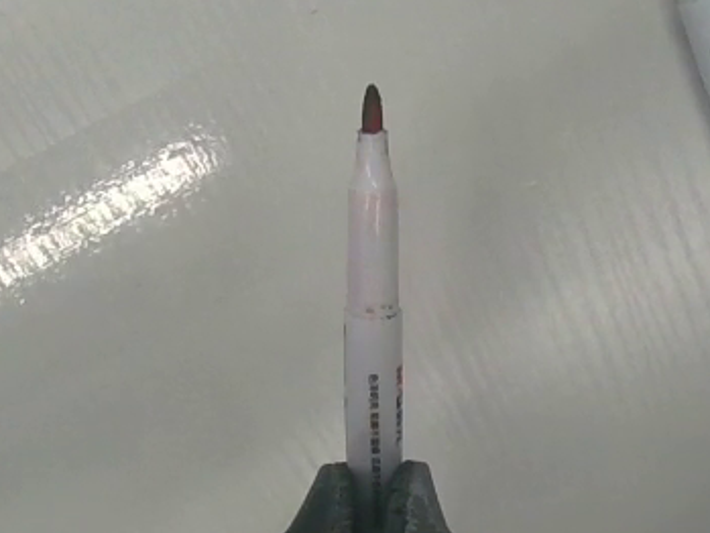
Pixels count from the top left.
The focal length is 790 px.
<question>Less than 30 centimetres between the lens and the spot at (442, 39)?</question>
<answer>Yes.</answer>
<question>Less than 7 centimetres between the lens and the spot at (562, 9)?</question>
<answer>No.</answer>
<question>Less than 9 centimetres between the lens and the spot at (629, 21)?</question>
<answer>No.</answer>
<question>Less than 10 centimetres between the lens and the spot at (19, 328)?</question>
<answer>No.</answer>
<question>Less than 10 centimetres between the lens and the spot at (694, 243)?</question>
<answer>No.</answer>
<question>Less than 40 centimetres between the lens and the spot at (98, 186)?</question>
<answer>Yes.</answer>
